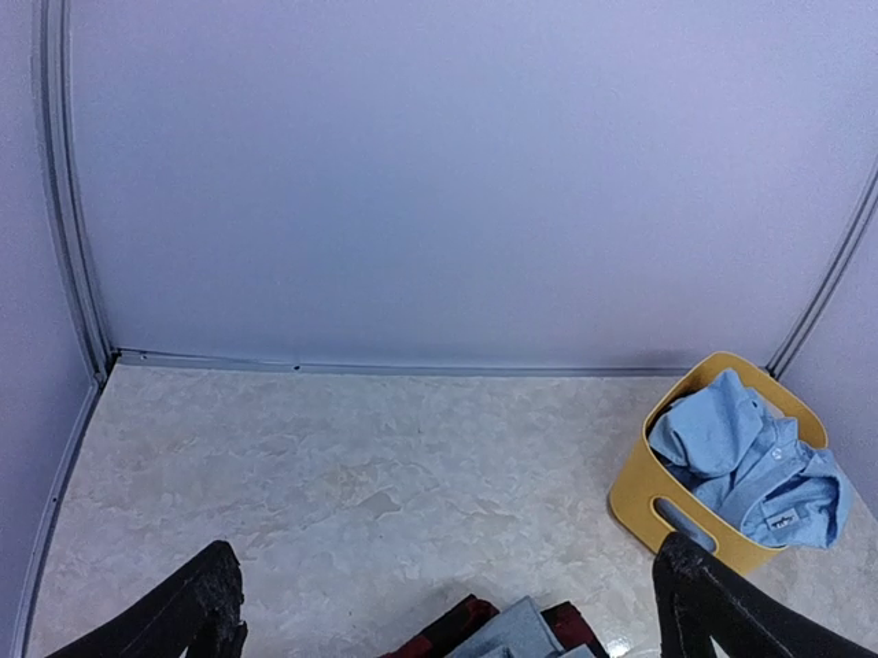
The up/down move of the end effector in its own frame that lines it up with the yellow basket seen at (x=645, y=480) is 24 centimeters down.
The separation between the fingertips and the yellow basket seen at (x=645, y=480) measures 41 centimeters.
